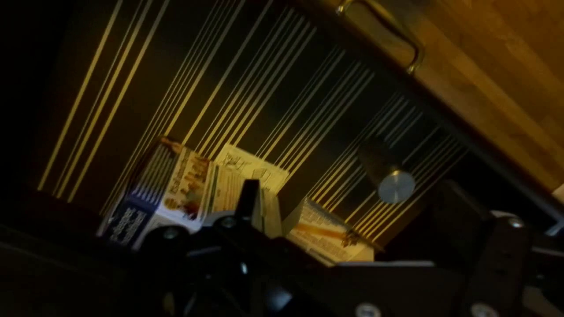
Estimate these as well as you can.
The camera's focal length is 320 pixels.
Q: depth check: the point at (x=471, y=211) vs the point at (x=349, y=222), which is farther
A: the point at (x=349, y=222)
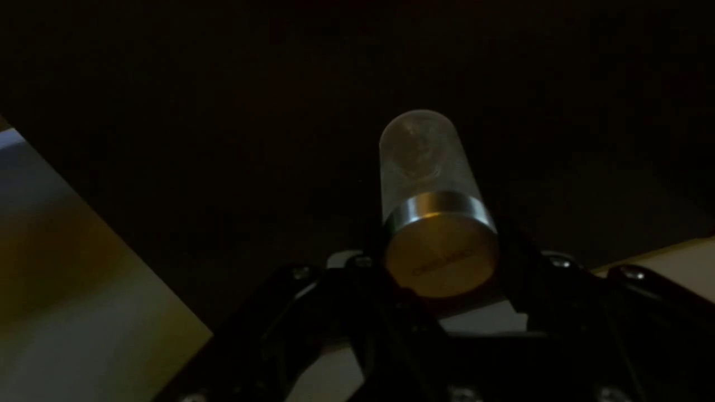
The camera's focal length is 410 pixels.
Q: depth check: the point at (x=4, y=19) vs the point at (x=492, y=231), which is farther
A: the point at (x=4, y=19)
